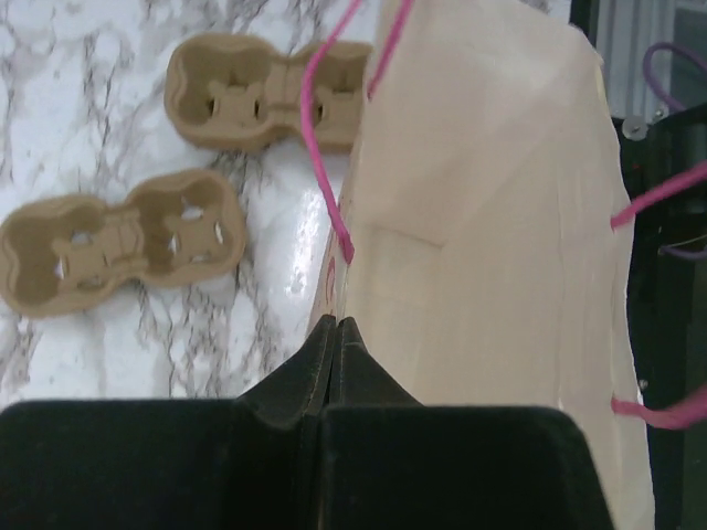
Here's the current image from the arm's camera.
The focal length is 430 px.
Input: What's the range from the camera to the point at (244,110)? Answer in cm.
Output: roughly 43.2 centimeters
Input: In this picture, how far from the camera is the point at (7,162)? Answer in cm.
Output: roughly 43.0 centimeters
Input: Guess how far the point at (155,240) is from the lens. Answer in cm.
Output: roughly 40.6 centimeters
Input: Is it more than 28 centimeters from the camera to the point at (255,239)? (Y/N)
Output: Y
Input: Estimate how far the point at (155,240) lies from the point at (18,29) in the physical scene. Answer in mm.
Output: roughly 286 millimeters
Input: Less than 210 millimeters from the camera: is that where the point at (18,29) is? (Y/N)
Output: N
